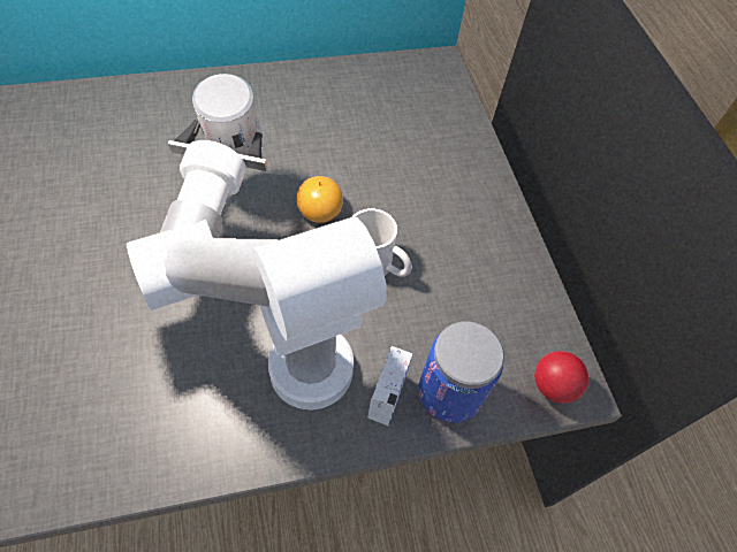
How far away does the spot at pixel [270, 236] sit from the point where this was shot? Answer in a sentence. From the lens, the spot at pixel [270, 236] is about 887mm away.
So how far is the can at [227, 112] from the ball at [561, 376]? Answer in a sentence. The can at [227, 112] and the ball at [561, 376] are 523mm apart.
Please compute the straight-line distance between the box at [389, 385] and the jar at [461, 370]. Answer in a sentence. Going straight from the box at [389, 385] to the jar at [461, 370] covers 92mm.
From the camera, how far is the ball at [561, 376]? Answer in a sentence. From the lens, the ball at [561, 376] is about 726mm away.
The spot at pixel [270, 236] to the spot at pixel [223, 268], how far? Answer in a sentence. The Euclidean distance from the spot at pixel [270, 236] to the spot at pixel [223, 268] measures 334mm.
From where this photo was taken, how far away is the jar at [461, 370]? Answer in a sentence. The camera is separated from the jar at [461, 370] by 649mm.
